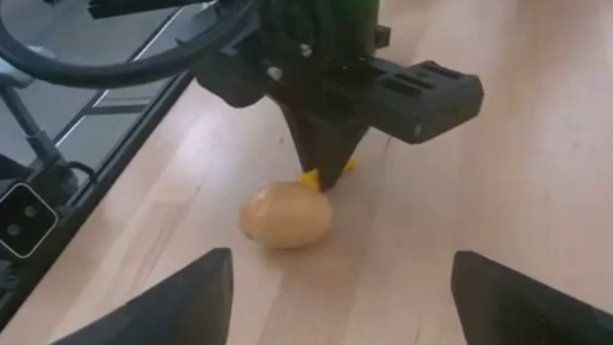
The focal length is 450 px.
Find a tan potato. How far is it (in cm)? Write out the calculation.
Pixel: (288, 211)
Edges: (240, 216), (331, 216)
Apparent span = 331 - 240 = 91 px
Actual span ≈ 5.6 cm
Distance = focal length · actual span / apparent span = 450 · 5.6 / 91 = 27.7 cm
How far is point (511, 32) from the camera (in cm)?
38.5
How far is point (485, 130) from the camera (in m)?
0.313
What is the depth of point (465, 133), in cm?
31.5
